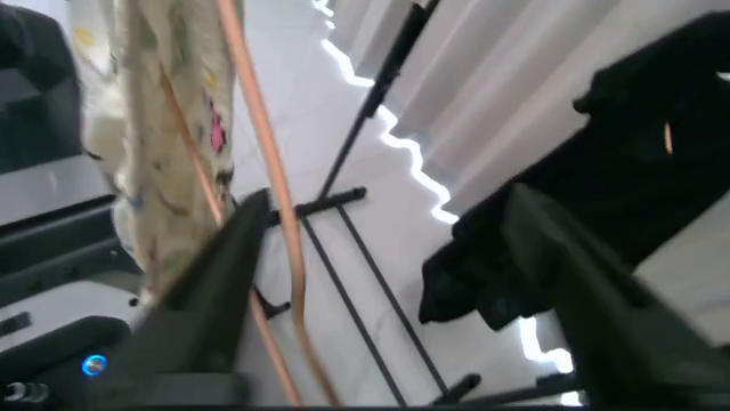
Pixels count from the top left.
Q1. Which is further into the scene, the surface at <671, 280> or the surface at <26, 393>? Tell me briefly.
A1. The surface at <671, 280> is further away.

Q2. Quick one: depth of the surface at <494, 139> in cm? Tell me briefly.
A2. About 134.0 cm from the camera.

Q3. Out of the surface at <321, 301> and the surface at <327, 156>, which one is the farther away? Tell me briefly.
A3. The surface at <327, 156> is deeper.

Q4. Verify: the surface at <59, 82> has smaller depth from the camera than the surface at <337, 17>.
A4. yes

